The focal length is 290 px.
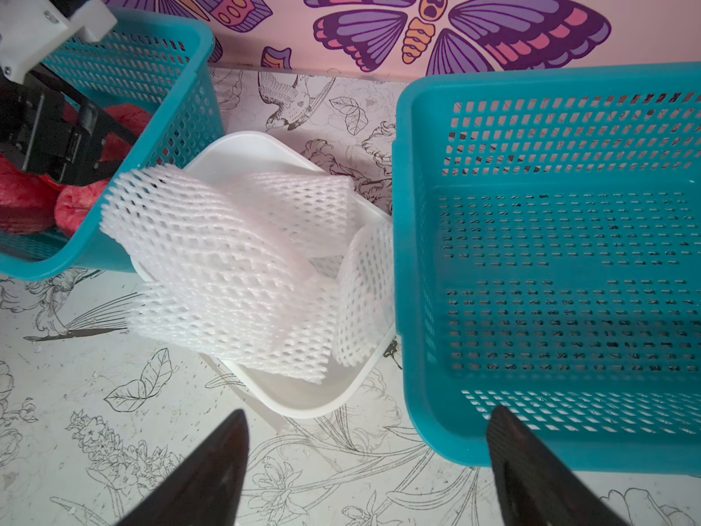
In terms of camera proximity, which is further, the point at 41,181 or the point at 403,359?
the point at 41,181

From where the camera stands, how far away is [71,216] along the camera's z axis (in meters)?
0.29

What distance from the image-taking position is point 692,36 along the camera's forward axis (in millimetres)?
290

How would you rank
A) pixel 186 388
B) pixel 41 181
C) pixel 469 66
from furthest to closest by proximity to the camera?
pixel 469 66, pixel 41 181, pixel 186 388

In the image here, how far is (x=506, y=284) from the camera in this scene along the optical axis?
0.28 m

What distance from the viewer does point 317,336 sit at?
214mm

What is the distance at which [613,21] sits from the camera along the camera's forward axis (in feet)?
0.97

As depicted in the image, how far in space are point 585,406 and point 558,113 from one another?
0.22m

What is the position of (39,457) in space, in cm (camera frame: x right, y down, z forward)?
(-27.6, 16.2, 28.4)

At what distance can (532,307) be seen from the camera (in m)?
0.27

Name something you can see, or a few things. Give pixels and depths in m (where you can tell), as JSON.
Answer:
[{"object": "white tub", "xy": [300, 402], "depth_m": 0.213}, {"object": "foam nets", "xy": [219, 254]}]

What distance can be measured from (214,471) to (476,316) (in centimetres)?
24.8

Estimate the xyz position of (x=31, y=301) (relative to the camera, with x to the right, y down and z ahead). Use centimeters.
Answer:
(-34.0, 3.8, 33.9)

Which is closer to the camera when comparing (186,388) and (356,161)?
(186,388)

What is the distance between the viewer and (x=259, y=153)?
306 millimetres

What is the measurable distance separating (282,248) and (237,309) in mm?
44

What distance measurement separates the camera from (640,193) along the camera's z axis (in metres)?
0.29

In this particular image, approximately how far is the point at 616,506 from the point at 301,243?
308 mm
